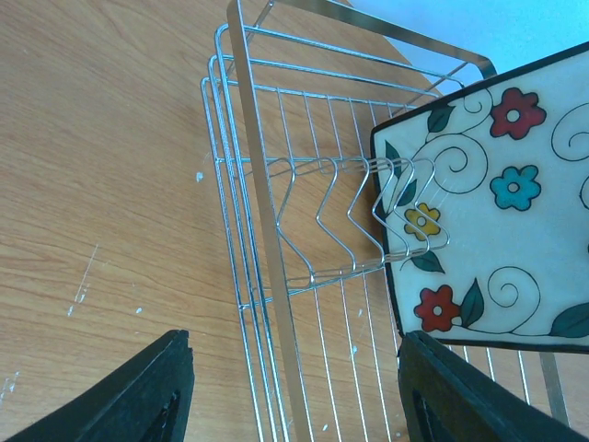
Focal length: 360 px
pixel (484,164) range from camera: 29.8 centimeters
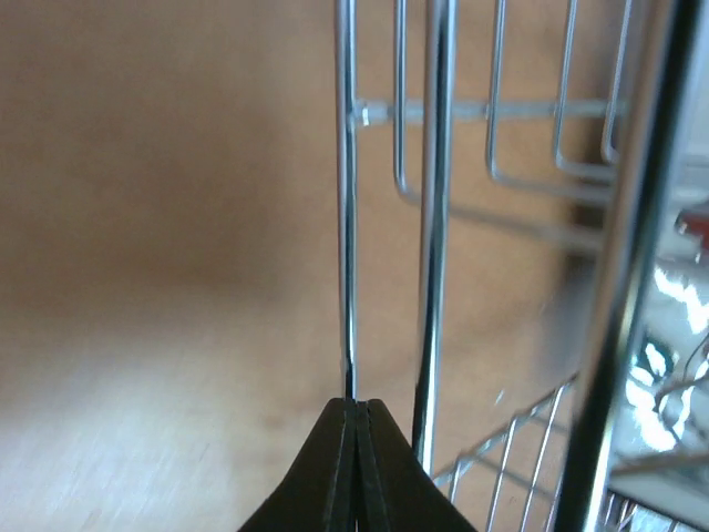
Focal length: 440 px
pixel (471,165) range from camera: 17.5 centimeters
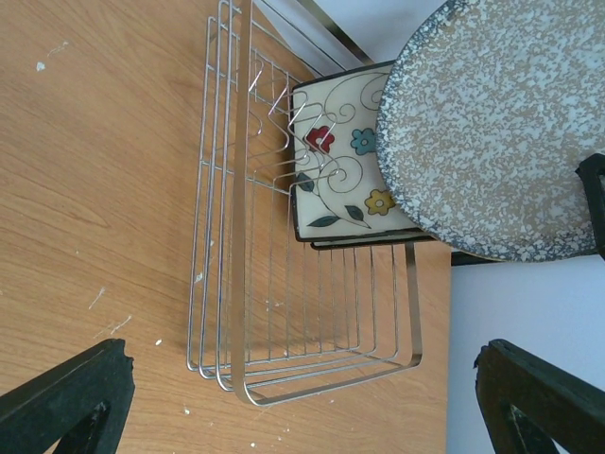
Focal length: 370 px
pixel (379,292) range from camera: 64.1 centimeters
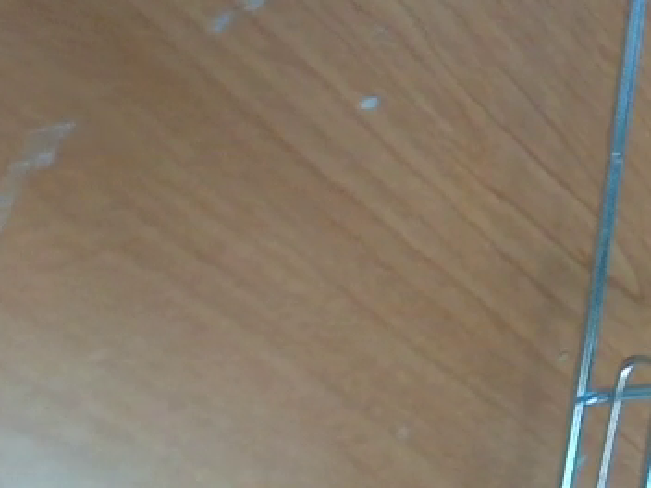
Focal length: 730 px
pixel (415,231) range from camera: 18.7 centimeters
